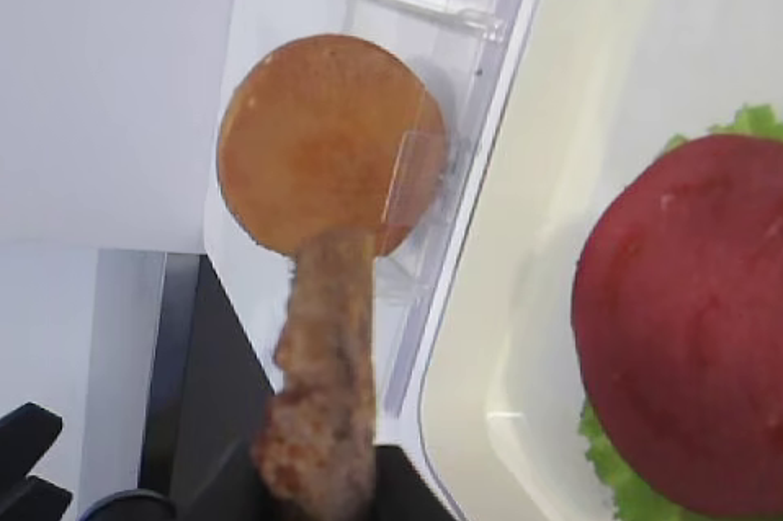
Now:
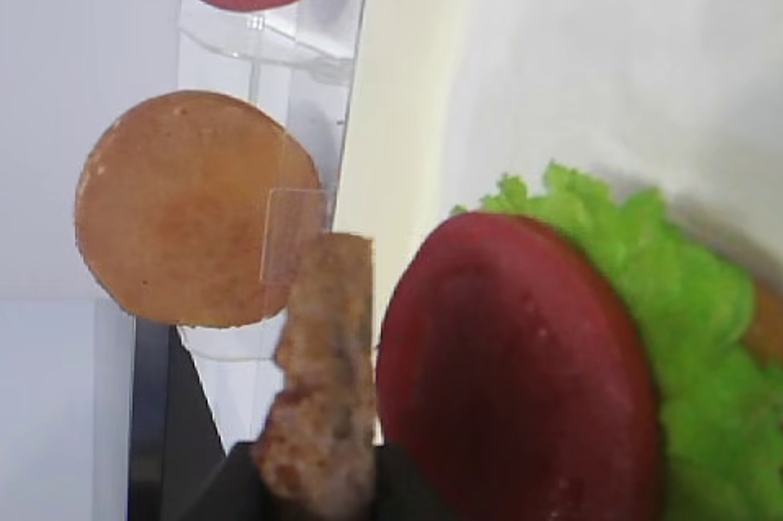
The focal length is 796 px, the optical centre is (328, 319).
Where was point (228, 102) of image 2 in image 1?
[372, 47]
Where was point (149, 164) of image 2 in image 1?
[295, 100]
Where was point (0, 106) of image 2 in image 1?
[52, 50]
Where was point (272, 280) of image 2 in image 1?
[393, 220]
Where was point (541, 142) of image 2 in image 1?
[744, 86]
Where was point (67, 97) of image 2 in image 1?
[118, 45]
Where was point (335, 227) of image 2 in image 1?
[493, 166]
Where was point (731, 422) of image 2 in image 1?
out of view
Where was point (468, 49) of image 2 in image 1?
[654, 3]
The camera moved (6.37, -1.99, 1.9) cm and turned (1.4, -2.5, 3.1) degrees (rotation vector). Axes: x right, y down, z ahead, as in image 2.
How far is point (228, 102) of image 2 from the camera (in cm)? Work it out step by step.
Match in image 1: (372, 47)
Lens distortion: small
With the camera's turn undone = (372, 47) rotated by (-1.4, 2.5, -3.1) degrees = (392, 65)
Parallax in x = 392 - 228 = 164 px
Pixels from centre = 392 - 328 = 64 px
Depth = (focal length * move right - pixels from centre * move ahead) / parallax = (796 * 6.37 - 64 * 1.9) / 164 = (5070.52 - 121.6) / 164 = 4948.92 / 164 = 30.2 cm
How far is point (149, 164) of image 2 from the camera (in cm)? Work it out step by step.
Match in image 1: (295, 100)
Lens distortion: small
With the camera's turn undone = (295, 100) rotated by (-1.4, 2.5, -3.1) degrees = (319, 122)
Parallax in x = 319 - 149 = 170 px
Pixels from centre = 319 - 328 = -9 px
Depth = (focal length * move right - pixels from centre * move ahead) / parallax = (796 * 6.37 - (-9) * 1.9) / 170 = (5070.52 - (-17.1)) / 170 = 5087.62 / 170 = 29.9 cm
